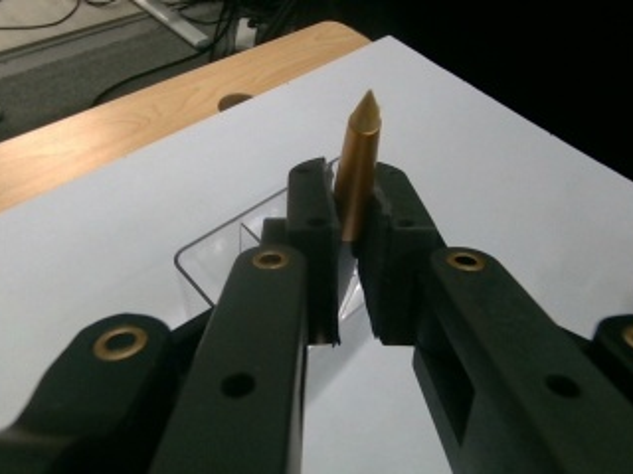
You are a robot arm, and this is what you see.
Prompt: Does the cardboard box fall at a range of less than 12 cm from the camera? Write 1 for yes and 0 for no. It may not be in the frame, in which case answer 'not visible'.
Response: not visible

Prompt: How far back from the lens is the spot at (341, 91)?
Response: Roughly 48.5 cm.

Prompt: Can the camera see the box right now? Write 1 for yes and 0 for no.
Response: 1

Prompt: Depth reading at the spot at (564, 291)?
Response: Roughly 36.2 cm.

